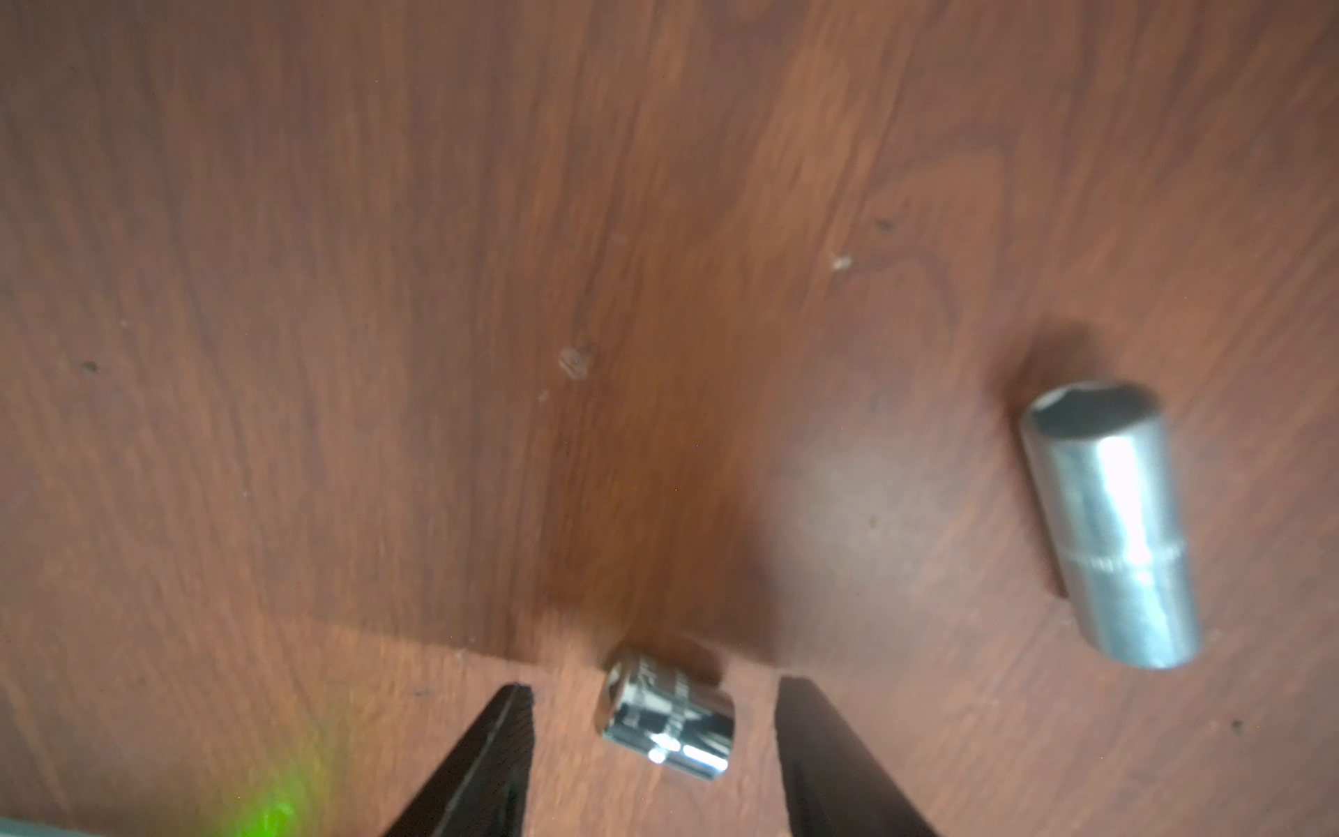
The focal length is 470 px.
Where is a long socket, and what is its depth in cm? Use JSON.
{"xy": [1109, 521], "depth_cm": 7.4}
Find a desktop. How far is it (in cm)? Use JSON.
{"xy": [362, 290], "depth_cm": 7.9}
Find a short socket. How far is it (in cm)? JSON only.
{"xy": [668, 718], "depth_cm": 9.5}
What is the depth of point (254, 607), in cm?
10.6
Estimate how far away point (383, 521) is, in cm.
9.6
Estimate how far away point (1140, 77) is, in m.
0.065
